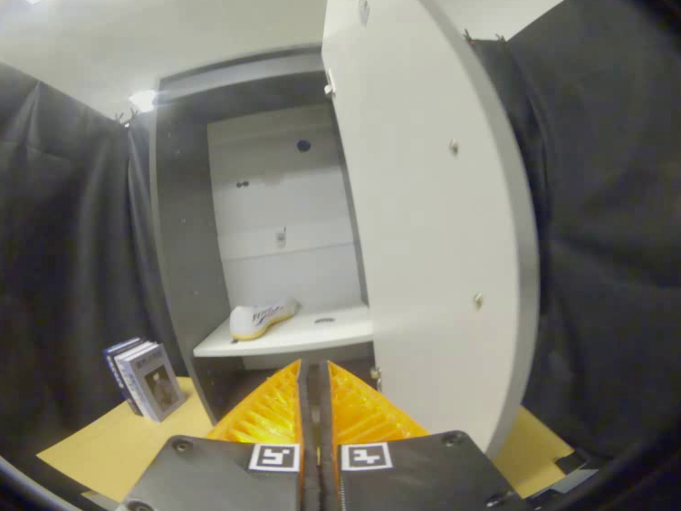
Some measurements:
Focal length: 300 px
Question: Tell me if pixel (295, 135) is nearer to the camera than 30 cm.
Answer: nope

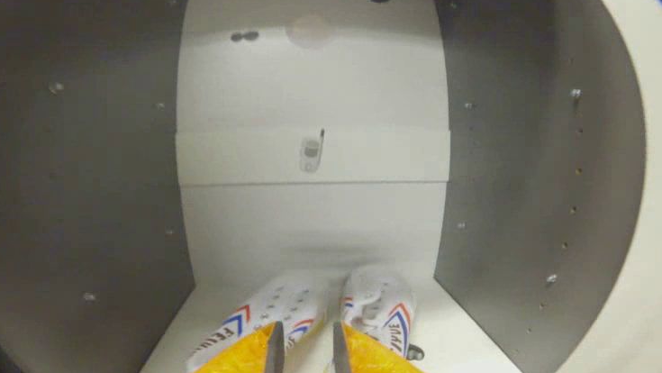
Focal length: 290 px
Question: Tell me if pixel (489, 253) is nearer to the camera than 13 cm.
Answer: nope

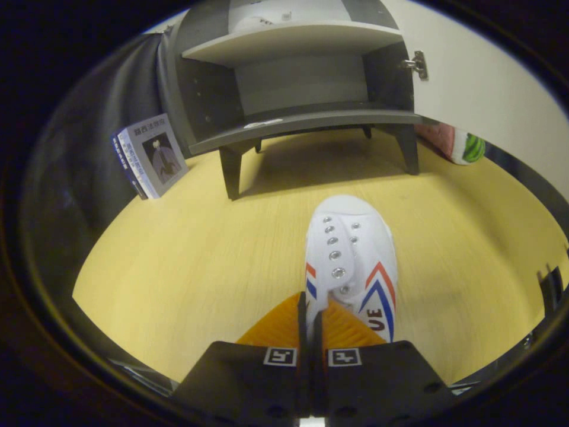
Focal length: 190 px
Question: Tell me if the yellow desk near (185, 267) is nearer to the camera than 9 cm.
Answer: nope

